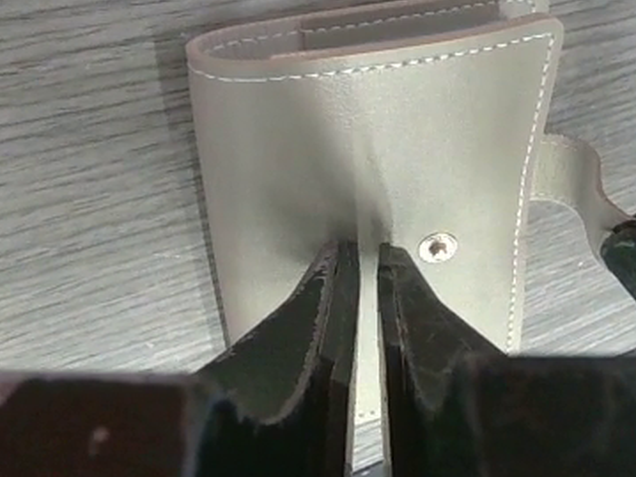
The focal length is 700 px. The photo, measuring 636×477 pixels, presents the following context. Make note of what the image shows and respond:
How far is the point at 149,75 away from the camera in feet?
0.43

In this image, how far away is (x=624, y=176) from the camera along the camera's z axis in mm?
201

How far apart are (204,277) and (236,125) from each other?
4.7cm

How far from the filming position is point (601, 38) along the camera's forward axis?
0.547ft

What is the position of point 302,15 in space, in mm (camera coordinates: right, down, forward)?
(-3, -44, 134)

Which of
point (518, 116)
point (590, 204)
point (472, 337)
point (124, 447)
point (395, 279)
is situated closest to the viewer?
point (124, 447)

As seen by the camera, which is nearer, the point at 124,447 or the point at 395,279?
the point at 124,447

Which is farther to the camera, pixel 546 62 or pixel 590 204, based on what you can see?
pixel 590 204

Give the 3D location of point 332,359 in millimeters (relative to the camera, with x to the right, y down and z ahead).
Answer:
(2, 15, 88)

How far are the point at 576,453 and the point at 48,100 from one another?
0.385 feet

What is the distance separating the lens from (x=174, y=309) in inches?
6.49

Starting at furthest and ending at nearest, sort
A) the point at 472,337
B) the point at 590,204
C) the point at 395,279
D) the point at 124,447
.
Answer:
1. the point at 590,204
2. the point at 395,279
3. the point at 472,337
4. the point at 124,447

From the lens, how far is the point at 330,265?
12.9cm

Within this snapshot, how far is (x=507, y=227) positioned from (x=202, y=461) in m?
0.13

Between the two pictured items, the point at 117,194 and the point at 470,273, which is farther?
the point at 470,273

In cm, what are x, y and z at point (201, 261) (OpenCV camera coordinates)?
(-2.6, 0.5, 16.0)

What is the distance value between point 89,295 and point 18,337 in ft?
0.05

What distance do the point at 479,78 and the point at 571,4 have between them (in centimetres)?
4.7

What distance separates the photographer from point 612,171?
19.8 centimetres

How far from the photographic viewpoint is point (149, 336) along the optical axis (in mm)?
167

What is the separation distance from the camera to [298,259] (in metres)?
0.15

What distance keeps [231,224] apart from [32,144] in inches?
1.56

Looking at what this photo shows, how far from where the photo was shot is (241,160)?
0.13m
